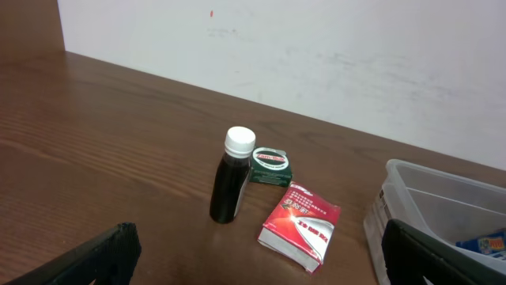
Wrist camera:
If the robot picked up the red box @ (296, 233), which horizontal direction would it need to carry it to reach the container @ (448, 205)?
Right
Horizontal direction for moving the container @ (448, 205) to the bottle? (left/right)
Left
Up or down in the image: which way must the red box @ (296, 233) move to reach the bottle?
Up
